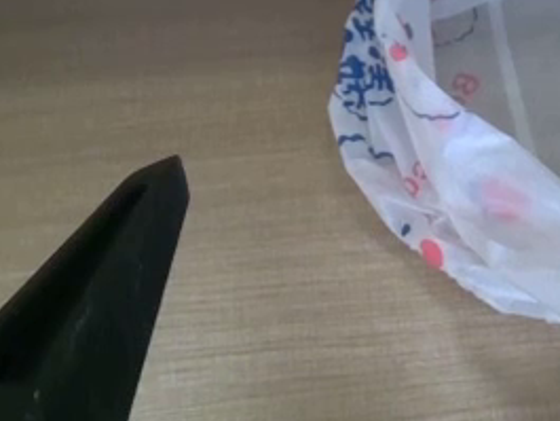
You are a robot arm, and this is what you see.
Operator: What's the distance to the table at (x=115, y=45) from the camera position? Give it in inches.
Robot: 18.2
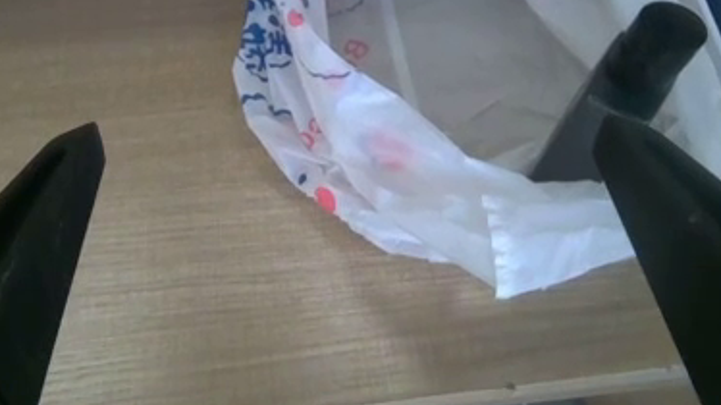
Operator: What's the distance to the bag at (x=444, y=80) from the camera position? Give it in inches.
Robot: 16.8
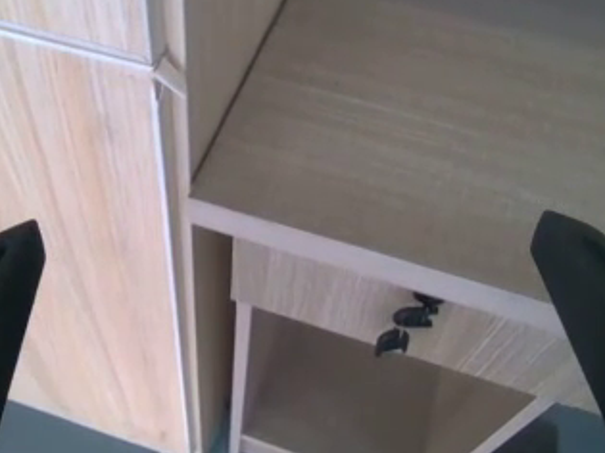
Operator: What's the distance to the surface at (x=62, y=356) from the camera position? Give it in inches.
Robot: 26.4
